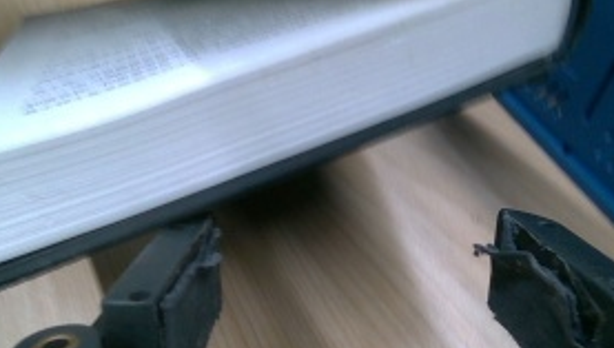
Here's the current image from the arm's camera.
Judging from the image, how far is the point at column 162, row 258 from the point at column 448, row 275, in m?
0.11 m
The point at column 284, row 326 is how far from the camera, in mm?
153 mm
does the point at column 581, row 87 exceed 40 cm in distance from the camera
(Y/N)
N
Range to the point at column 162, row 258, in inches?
3 in
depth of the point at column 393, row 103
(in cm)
11 cm
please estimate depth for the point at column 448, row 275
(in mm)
163 mm
